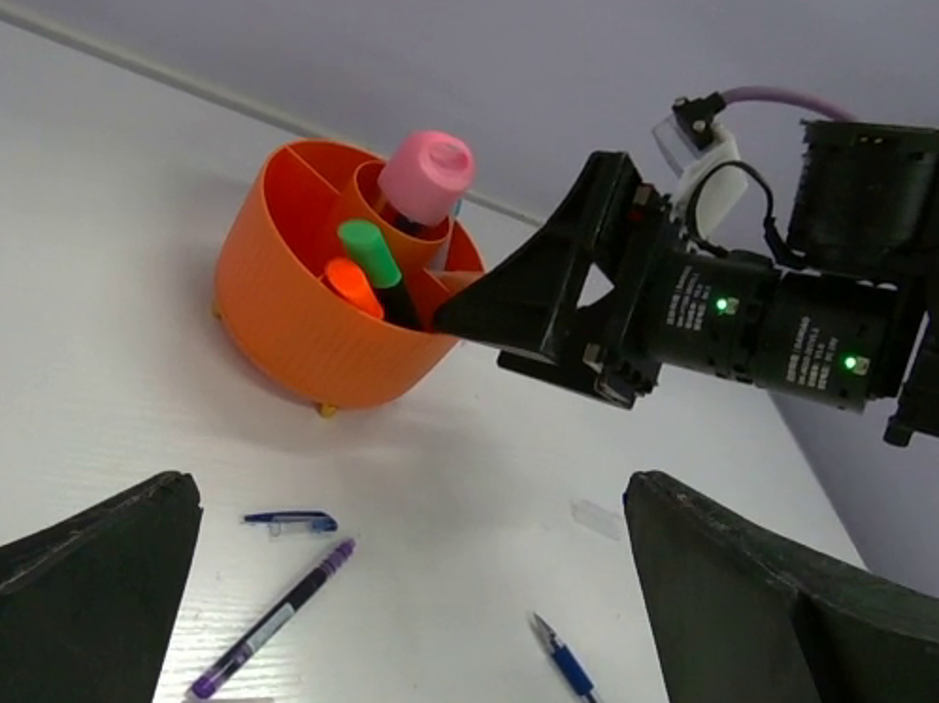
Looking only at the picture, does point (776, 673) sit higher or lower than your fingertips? Point (776, 673) is lower in the picture.
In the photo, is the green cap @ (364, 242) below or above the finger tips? The green cap @ (364, 242) appears above the finger tips in the photo.
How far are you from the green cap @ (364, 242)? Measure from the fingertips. Distance is 24.6 cm.
